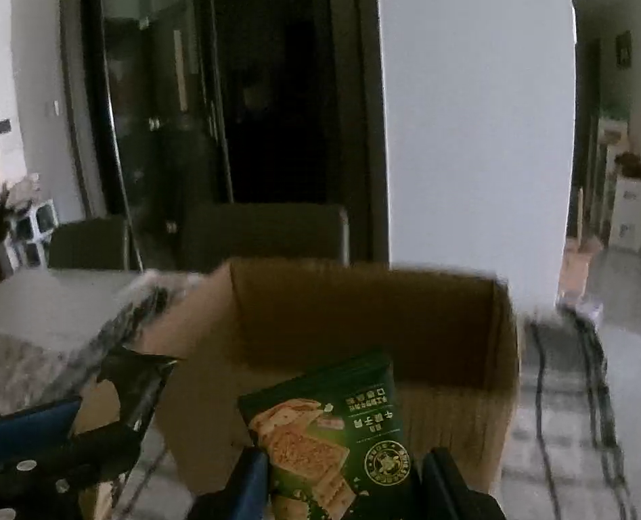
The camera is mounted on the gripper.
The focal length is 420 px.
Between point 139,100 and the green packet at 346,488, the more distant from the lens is point 139,100.
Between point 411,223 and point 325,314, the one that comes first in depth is point 325,314.
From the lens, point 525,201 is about 122.6 centimeters away.
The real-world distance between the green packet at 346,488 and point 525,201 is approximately 132.3 centimeters.
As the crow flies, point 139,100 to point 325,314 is 185.4 centimeters.
